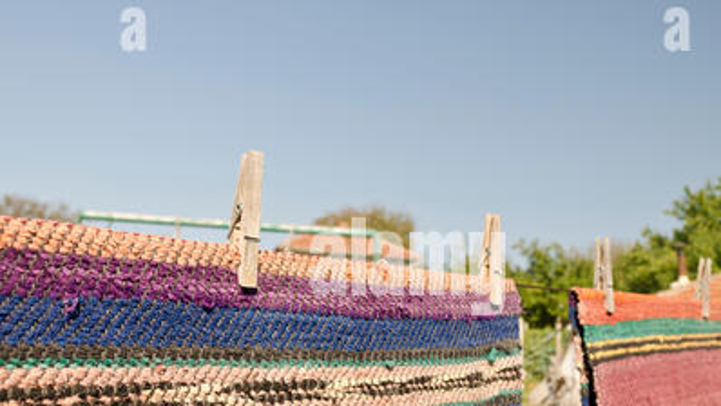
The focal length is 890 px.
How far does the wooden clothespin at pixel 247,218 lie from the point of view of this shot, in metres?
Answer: Roughly 0.487 m.
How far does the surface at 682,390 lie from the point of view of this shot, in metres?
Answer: Roughly 0.613 m.
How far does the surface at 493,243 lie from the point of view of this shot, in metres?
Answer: Roughly 0.571 m.
